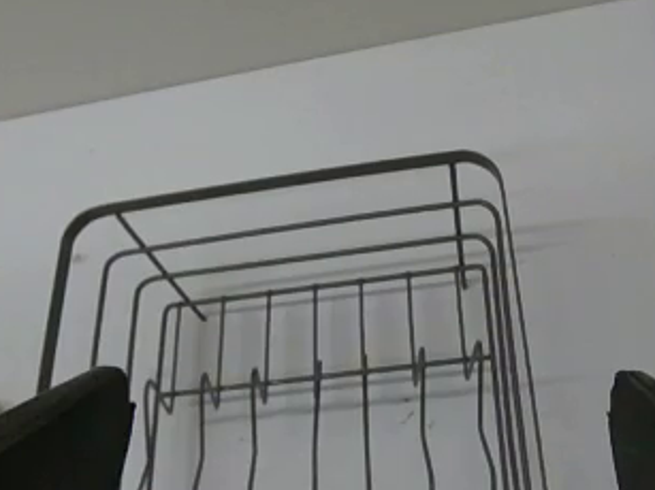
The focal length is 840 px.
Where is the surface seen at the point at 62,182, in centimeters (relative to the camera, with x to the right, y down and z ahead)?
(-20.0, -4.7, 65.8)

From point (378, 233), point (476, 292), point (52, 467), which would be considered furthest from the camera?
point (378, 233)

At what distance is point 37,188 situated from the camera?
0.661m

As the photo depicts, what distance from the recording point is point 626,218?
20.46 inches

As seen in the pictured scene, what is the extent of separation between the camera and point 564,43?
1.963 ft

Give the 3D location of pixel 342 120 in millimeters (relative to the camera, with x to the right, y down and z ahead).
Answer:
(12, -91, 617)

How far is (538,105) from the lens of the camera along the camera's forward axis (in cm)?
57.8

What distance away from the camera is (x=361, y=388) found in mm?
509

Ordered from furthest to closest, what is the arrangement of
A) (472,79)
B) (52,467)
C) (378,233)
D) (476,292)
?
(472,79) > (378,233) > (476,292) > (52,467)

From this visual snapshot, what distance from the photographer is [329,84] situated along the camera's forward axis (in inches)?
25.03

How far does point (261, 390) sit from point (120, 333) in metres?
0.116

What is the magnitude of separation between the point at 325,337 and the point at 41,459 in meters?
0.418

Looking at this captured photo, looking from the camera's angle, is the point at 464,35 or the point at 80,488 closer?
the point at 80,488

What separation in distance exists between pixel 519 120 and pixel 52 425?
0.501 meters

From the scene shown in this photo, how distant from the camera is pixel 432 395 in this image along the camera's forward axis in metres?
0.495

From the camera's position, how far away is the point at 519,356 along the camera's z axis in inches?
19.34

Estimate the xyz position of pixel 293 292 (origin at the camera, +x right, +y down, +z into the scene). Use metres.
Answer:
(-0.021, 0.031, 0.549)

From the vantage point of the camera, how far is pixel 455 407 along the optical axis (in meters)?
0.487

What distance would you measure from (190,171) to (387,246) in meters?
0.182

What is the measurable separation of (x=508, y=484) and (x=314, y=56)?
1.169ft

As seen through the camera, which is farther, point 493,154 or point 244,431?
point 493,154
